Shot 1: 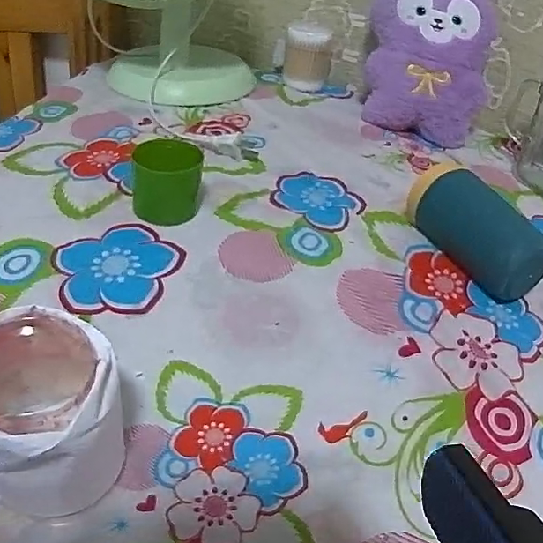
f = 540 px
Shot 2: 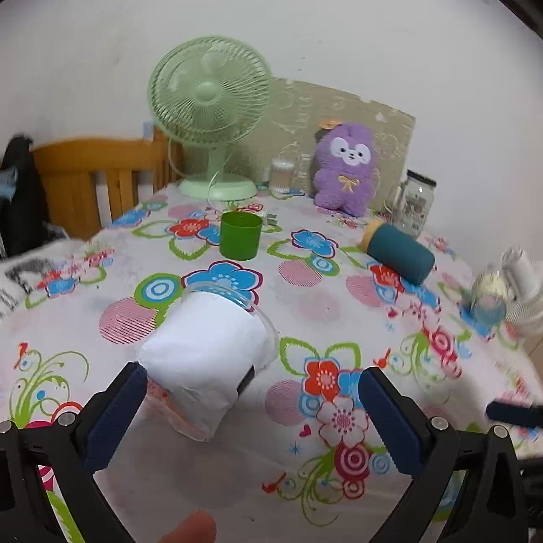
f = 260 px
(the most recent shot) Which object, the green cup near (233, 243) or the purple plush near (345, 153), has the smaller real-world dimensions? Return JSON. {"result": "green cup"}
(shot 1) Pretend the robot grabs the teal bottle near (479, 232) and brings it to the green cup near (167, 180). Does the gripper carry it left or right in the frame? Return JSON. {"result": "left"}
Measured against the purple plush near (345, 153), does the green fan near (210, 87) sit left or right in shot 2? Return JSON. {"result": "left"}
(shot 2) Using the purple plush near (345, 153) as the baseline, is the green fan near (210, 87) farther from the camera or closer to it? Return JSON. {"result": "closer"}
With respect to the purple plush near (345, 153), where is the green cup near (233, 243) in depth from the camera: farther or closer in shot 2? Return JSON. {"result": "closer"}
